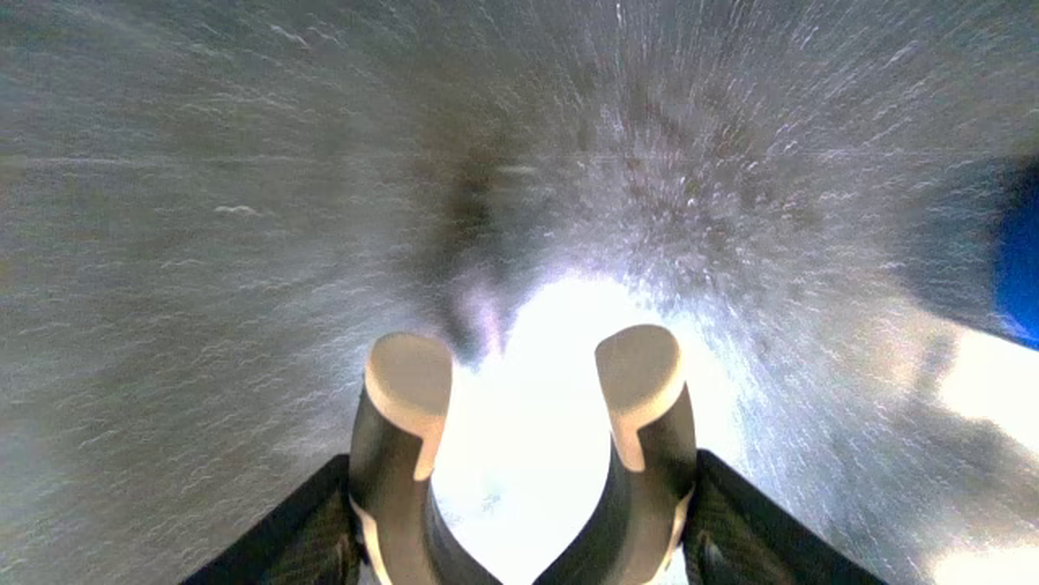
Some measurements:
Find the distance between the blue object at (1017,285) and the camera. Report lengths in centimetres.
21.9
